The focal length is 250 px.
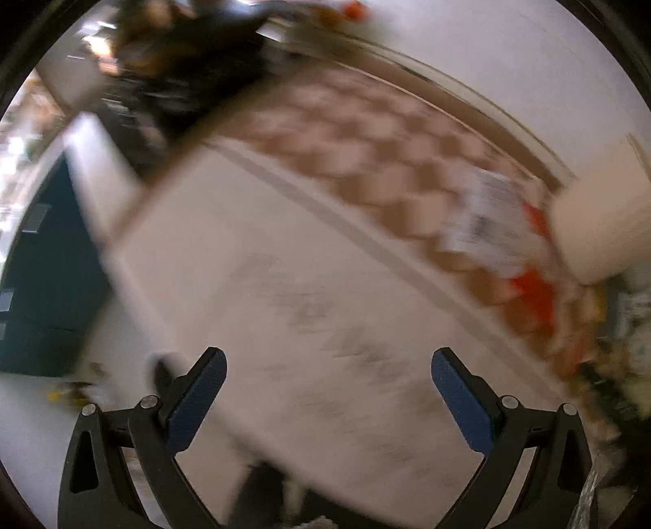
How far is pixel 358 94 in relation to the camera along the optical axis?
1.000ft

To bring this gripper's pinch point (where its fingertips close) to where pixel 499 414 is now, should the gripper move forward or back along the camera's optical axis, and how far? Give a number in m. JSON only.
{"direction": "back", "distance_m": 0.076}

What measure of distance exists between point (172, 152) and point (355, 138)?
25.3 centimetres

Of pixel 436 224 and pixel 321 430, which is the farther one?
pixel 436 224

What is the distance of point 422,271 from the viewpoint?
9.13 inches

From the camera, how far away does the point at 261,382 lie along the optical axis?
0.663ft

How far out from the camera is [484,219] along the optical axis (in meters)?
0.248

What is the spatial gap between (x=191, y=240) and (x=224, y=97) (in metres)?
0.258

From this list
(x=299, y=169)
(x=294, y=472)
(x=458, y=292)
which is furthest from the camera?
(x=299, y=169)

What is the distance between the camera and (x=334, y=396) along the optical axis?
19.9 cm

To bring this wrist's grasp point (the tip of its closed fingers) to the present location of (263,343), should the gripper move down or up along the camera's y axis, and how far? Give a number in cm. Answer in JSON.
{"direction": "down", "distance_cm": 2.8}

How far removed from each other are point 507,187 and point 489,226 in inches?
3.19

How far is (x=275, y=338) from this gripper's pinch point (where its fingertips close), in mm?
96

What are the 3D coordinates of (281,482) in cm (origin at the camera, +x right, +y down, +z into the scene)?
(-4.3, 20.2, 17.3)

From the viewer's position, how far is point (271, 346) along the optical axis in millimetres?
211

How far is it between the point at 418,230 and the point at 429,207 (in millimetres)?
34

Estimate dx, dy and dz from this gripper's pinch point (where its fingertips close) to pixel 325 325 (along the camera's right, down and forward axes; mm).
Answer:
(0, 11, 86)

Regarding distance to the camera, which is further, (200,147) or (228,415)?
(200,147)

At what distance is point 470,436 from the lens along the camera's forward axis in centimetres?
6.3

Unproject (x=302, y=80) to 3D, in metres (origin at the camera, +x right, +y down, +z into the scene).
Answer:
(-0.038, -0.315, 0.313)

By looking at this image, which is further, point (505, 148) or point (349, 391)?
point (505, 148)

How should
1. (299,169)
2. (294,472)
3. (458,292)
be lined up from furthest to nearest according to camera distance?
(299,169) > (458,292) > (294,472)

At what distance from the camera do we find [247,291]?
224 millimetres

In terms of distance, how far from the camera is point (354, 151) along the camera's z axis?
27.0 centimetres

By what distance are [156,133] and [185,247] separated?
24.4 centimetres

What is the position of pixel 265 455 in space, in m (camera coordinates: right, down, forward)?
(-0.057, 0.171, 0.182)

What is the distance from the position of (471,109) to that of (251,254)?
0.426m
